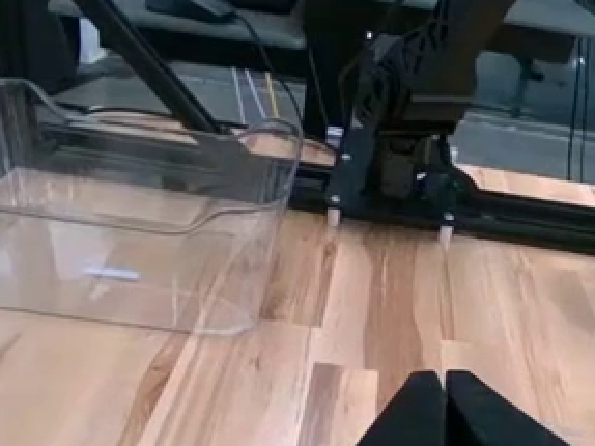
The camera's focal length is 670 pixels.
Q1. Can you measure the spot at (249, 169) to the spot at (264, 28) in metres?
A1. Between the spot at (249, 169) and the spot at (264, 28), the distance is 0.442 meters.

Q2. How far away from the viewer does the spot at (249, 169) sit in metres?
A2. The camera sees the spot at (249, 169) at a depth of 0.641 meters.

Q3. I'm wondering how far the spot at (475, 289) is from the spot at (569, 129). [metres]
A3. Taking depth into account, the spot at (569, 129) and the spot at (475, 289) are 3.286 meters apart.

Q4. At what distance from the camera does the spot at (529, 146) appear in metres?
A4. From the viewpoint of this photo, the spot at (529, 146) is 3.303 meters away.

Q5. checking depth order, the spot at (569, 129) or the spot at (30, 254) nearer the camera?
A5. In the comparison between the spot at (569, 129) and the spot at (30, 254), the closer to the camera is the spot at (30, 254).

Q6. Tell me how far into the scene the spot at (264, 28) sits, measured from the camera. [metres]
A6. From where the picture was taken, the spot at (264, 28) is about 1.017 meters away.

